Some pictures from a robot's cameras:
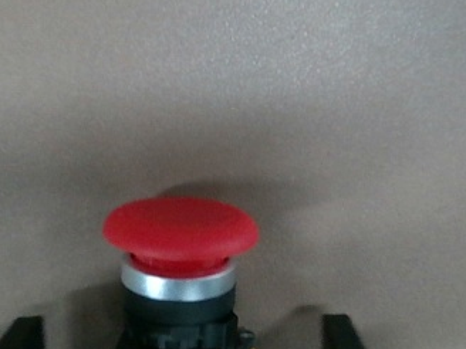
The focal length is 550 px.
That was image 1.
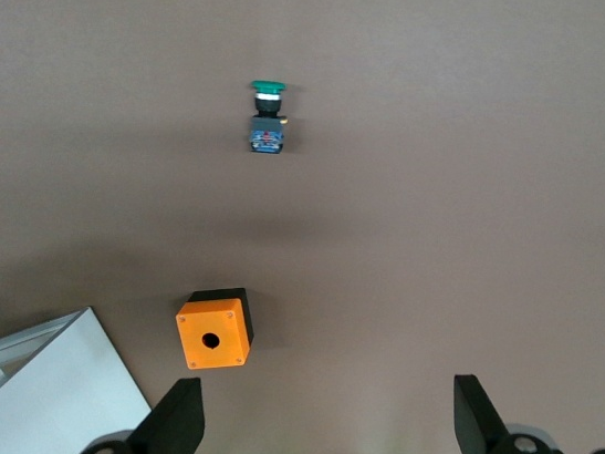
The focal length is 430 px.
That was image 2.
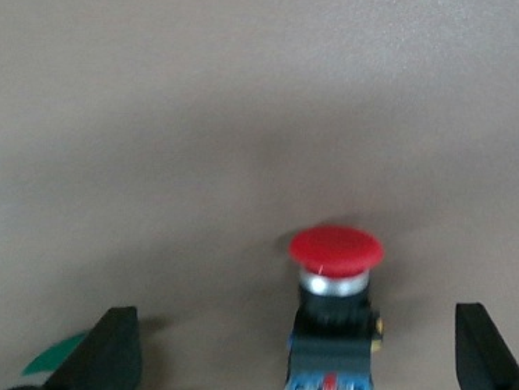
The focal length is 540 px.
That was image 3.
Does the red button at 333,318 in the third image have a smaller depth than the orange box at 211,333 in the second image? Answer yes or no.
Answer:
Yes
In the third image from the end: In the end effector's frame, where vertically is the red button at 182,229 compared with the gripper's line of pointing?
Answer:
0.038 m up
